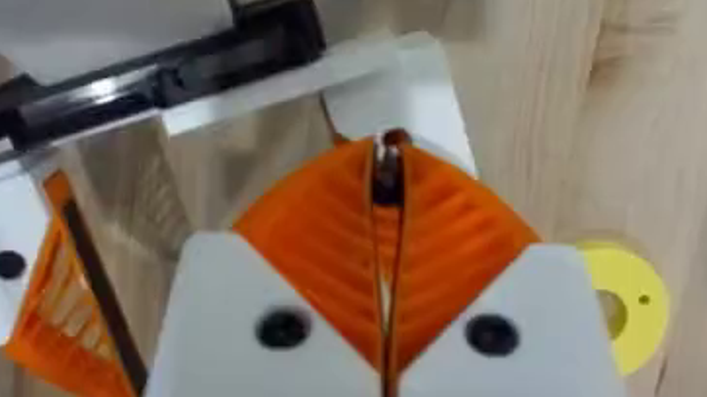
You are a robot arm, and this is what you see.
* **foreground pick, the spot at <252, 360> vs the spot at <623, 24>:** The spot at <252, 360>
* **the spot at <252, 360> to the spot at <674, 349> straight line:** 403 millimeters
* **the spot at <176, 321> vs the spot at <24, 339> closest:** The spot at <176, 321>
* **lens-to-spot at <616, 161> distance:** 423 millimeters
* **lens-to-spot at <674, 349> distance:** 460 millimeters
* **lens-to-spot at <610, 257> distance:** 423 millimeters
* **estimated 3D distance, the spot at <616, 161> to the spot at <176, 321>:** 345 millimeters
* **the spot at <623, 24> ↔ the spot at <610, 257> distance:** 136 millimeters
